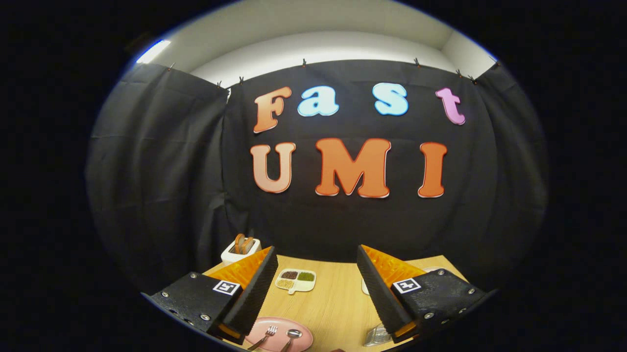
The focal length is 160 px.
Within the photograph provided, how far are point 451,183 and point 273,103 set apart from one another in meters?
1.12

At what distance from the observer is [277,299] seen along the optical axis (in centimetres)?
40.5

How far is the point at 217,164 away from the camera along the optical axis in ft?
3.06

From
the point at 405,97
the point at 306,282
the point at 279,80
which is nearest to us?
the point at 306,282

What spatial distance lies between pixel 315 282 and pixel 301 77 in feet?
3.99

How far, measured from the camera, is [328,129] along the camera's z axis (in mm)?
752

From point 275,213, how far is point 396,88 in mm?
1051

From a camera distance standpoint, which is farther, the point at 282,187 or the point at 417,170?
the point at 282,187

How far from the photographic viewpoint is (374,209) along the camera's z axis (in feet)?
2.37

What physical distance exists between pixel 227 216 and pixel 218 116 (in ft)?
2.74

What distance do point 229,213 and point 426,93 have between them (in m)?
1.50

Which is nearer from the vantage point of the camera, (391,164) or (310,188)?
(391,164)

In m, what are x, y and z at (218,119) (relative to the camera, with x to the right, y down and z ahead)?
(-0.719, -0.523, 0.912)

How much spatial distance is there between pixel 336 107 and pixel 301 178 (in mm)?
459

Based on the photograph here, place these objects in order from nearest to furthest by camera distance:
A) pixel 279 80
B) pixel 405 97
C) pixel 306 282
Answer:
pixel 306 282 → pixel 405 97 → pixel 279 80

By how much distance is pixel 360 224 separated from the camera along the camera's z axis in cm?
74.6

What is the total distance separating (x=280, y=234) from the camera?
89.4cm

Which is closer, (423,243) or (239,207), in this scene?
(423,243)

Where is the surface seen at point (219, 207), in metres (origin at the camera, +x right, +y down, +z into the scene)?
(-0.660, 0.192, 0.920)

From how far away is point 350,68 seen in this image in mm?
688

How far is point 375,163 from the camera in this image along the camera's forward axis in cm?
69.8

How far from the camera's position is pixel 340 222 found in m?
0.78

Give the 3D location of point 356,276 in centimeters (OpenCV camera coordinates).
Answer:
(16.5, 46.3, 55.9)
